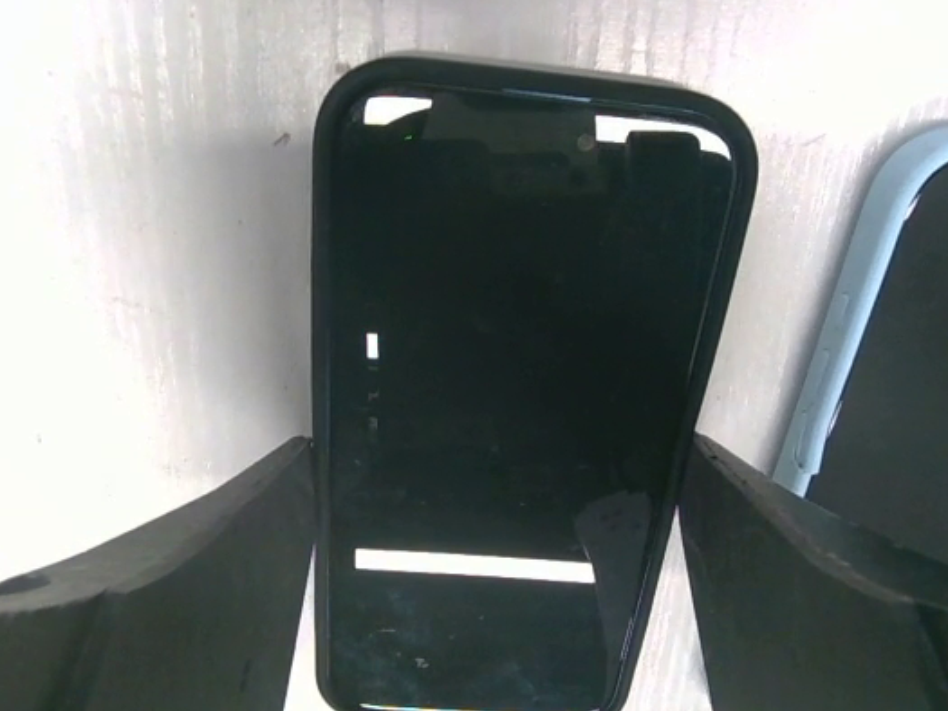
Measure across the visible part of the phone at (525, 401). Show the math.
Physical span ≈ 7.1 cm
Endpoints: (315, 380), (694, 419)
Span in the image = sqrt((694 - 315)^2 + (419 - 380)^2) = 381 px
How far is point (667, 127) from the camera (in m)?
0.113
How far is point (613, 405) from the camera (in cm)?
13.1
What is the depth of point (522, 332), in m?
0.124
